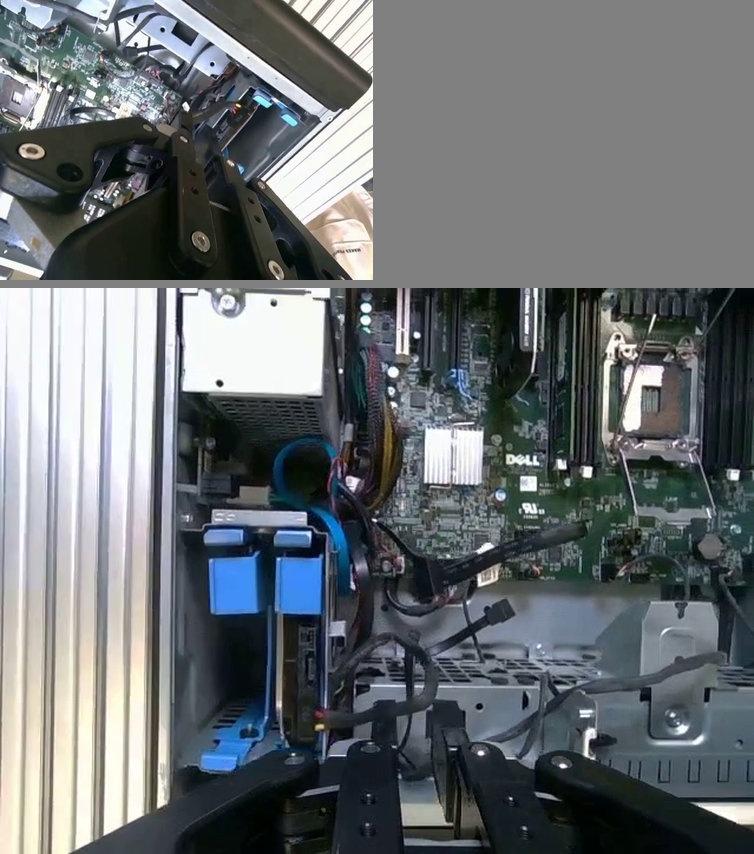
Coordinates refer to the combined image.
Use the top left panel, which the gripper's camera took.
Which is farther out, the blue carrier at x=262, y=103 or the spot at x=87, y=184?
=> blue carrier at x=262, y=103
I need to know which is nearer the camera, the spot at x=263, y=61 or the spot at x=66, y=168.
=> spot at x=66, y=168
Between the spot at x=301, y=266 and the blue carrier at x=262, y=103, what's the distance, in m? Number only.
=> 0.142
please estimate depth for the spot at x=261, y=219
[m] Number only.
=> 0.083
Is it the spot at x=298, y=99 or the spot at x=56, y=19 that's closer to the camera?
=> spot at x=298, y=99
